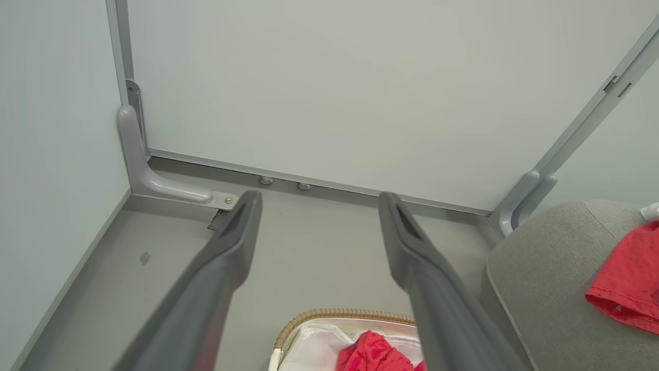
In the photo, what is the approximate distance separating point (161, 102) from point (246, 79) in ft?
0.620

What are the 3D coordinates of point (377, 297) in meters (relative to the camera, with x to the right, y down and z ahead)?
(0.105, 0.240, 0.627)

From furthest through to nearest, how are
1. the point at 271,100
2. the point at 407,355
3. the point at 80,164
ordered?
the point at 271,100
the point at 407,355
the point at 80,164

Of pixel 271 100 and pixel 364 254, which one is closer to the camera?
pixel 271 100

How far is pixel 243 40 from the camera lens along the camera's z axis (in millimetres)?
519

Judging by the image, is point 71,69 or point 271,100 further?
point 271,100

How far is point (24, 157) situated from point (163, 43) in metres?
0.328

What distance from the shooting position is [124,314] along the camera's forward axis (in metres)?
0.457

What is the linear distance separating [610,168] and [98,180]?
1.196 m

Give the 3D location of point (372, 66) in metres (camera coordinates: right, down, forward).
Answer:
(0.086, -0.236, 0.572)

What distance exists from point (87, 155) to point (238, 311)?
353 millimetres

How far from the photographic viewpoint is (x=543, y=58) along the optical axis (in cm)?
59.2

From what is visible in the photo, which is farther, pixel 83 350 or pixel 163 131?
pixel 163 131

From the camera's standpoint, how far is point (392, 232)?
0.292 feet

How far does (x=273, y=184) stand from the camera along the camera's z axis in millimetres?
802

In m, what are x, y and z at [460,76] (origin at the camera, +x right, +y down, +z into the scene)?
(0.270, -0.224, 0.603)

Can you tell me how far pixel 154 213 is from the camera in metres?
0.620

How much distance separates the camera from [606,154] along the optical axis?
0.768m

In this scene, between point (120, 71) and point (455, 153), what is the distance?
2.345 ft

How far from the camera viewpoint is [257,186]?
0.777 metres

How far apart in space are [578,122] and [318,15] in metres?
0.662

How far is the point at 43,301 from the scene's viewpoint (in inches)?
13.43

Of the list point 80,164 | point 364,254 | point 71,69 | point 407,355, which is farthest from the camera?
point 364,254
